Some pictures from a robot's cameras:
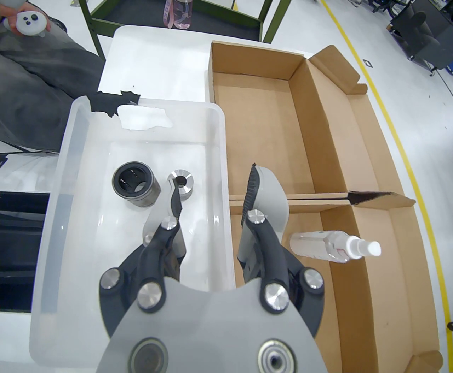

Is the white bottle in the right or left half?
Right.

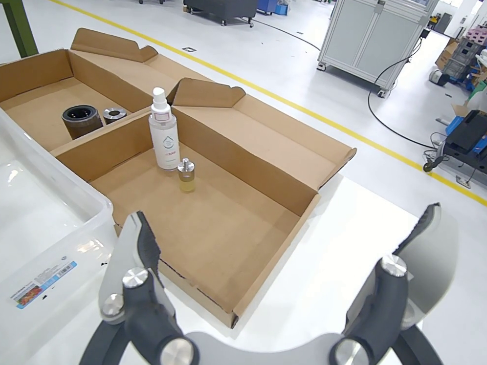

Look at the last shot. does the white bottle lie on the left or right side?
Left.

